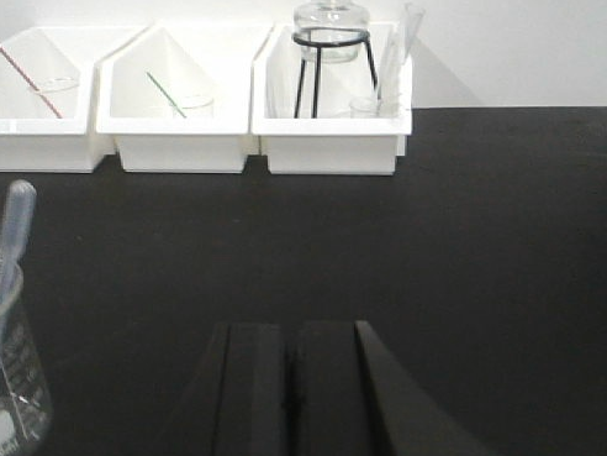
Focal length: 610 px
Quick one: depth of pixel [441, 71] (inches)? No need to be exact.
30 inches.
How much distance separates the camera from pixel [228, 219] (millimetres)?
544 millimetres.
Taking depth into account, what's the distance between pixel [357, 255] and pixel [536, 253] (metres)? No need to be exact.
0.14 metres.
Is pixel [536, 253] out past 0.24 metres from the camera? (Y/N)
Y.
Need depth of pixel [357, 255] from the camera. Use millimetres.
486 millimetres.
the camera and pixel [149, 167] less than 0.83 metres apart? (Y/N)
Y.
